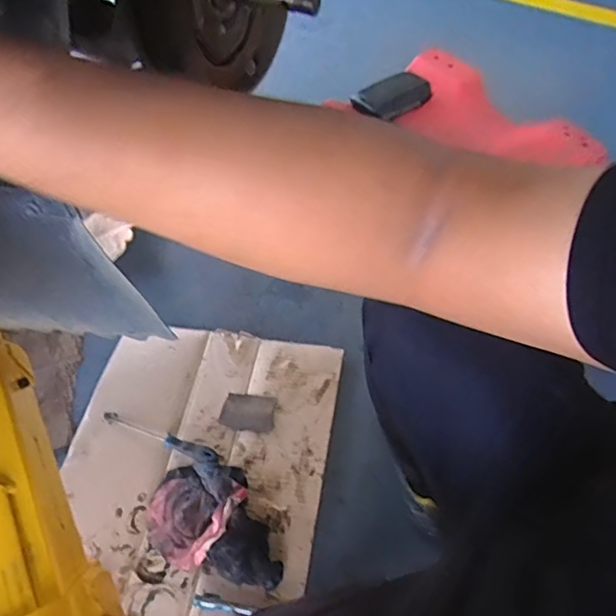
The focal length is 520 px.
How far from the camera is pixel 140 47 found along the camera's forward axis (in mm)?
649

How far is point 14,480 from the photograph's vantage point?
48.1cm

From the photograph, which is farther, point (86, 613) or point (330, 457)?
point (330, 457)

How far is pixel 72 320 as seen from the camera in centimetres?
53.7

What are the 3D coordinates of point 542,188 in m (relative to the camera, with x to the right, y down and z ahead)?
(0.119, -0.060, 0.259)

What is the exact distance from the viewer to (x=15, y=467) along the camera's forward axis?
489 mm

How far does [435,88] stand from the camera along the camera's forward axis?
138.0 cm

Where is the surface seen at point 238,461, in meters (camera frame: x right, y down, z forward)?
(-0.120, 0.270, 0.905)

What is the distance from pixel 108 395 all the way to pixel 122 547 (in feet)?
0.872

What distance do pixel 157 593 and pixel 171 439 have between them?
0.240 meters

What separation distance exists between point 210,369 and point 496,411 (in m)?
0.644

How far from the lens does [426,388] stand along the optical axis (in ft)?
1.719

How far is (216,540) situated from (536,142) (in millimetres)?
1191

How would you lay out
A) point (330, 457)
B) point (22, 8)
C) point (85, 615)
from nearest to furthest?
point (22, 8), point (85, 615), point (330, 457)

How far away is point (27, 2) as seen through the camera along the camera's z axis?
0.300 m

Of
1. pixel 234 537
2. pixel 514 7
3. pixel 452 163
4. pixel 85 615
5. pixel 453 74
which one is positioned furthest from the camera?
pixel 514 7

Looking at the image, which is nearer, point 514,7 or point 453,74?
point 453,74

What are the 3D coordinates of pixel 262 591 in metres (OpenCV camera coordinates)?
(-0.069, 0.439, 0.788)

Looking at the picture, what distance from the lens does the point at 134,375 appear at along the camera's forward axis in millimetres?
977

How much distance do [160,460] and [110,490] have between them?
0.090 metres

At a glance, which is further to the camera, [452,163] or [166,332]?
[166,332]

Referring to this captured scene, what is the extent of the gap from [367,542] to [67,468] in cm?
51.7

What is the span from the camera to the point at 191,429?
3.107 feet
